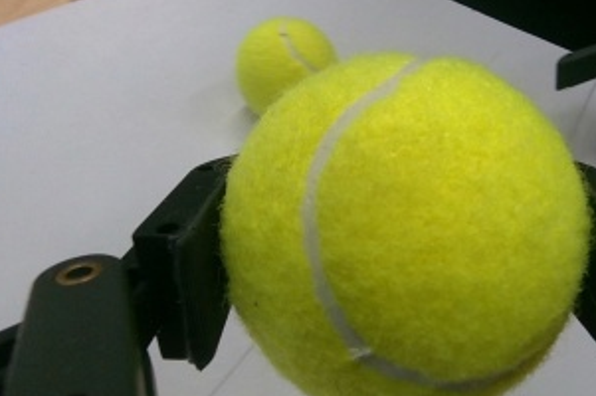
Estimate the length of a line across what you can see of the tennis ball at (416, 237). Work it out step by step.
True size: about 6.7 cm
Edge pixels: (223, 224), (586, 250)
Size in the image = sqrt((586 - 223)^2 + (250 - 224)^2) = 364 px
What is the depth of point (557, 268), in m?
0.072
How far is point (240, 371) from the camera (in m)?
0.192
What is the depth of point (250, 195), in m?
0.076
